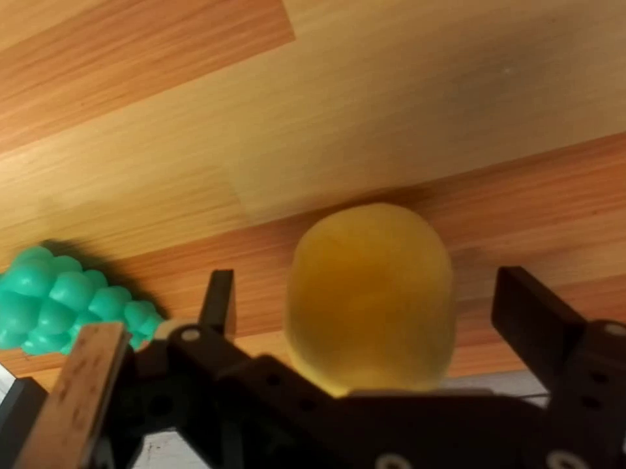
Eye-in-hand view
[request] Less than 40 cm between the lens and the green grape-like toy located at column 53, row 300? Reply YES or NO.
[reply] YES
[request] How far does the camera sit from the plushie located at column 372, row 294, in cm? Leave out the unit.
[reply] 14
[request] is point column 433, row 94 further away than 8 cm from cam
Reply YES or NO.
[reply] YES
[request] Does point column 518, row 373 appear deeper in the image than point column 452, row 217? Reply YES or NO.
[reply] YES
[request] Tell me the distance from the viewpoint to point column 538, row 102. Report lengths in cm. Leave out the unit.
[reply] 15
[request] How far from point column 433, row 94 is the green grape-like toy located at column 53, row 300, in cm? Leave out the unit.
[reply] 16
[request] Give me the range from the camera to point column 394, row 279. Report lengths in cm. Leave out the unit.
[reply] 14
[request] Camera distance of point column 464, row 90, in cm? Leave out the unit.
[reply] 15
